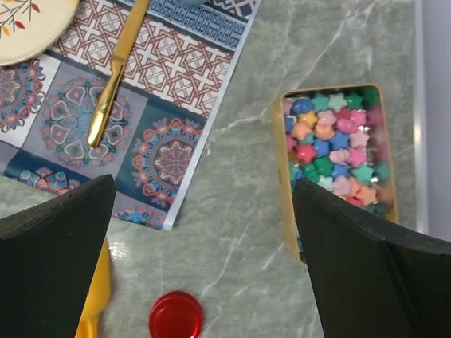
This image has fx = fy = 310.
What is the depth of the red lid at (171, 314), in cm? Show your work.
True size: about 6.0 cm
Edge pixels: (150, 314), (201, 314)
Size in the image = 201 - 150 = 51 px
Distance from the camera = focal length * true size / size in the image = 310 * 6.0 / 51 = 36.5 cm
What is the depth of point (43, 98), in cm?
37.1
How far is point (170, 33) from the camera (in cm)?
38.1
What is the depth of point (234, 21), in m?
0.387
